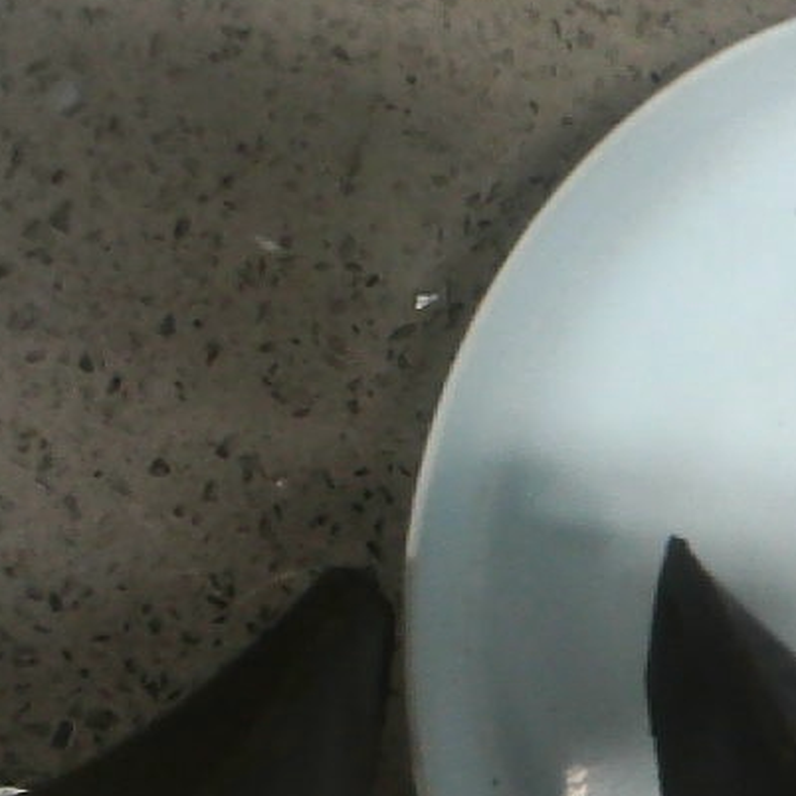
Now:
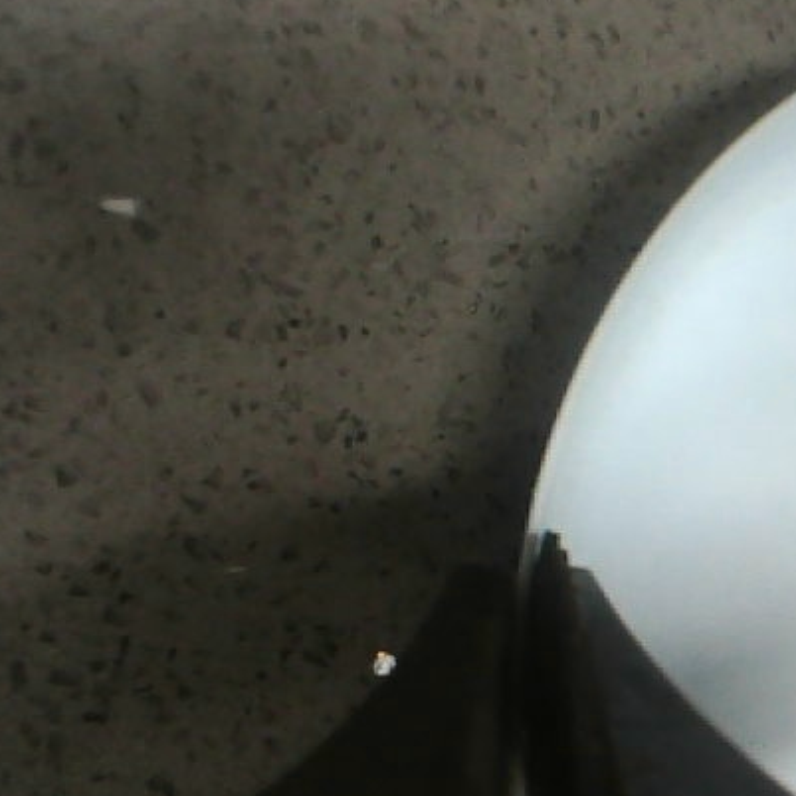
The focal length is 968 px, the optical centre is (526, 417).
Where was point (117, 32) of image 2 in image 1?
out of view
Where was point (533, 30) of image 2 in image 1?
out of view
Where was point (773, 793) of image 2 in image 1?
on the gripper
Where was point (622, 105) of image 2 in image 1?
out of view
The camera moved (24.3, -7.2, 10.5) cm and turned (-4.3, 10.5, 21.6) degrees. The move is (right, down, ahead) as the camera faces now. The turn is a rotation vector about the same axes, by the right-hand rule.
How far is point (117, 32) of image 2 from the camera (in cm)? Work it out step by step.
Same point in image 1: out of view, so can't triangulate
Estimated depth: about 13.6 cm
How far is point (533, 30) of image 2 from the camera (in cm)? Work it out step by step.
Same point in image 1: out of view, so can't triangulate
Estimated depth: about 15.7 cm
